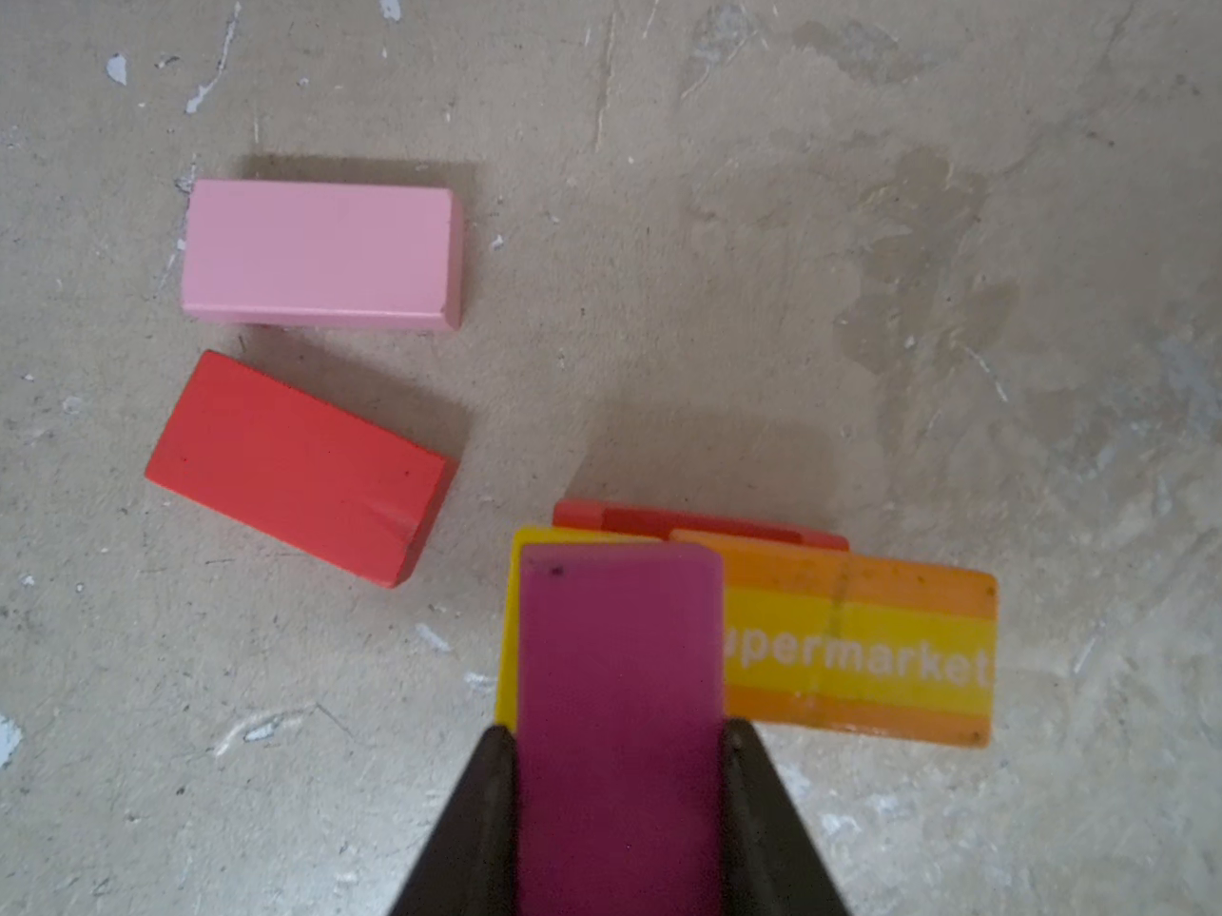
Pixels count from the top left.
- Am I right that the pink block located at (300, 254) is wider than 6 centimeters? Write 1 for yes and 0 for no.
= 0
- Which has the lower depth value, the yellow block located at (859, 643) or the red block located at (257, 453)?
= yellow block
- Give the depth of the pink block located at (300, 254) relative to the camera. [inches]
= 5.8
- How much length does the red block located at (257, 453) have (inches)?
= 2.5
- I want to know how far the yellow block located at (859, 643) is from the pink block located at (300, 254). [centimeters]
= 13.9
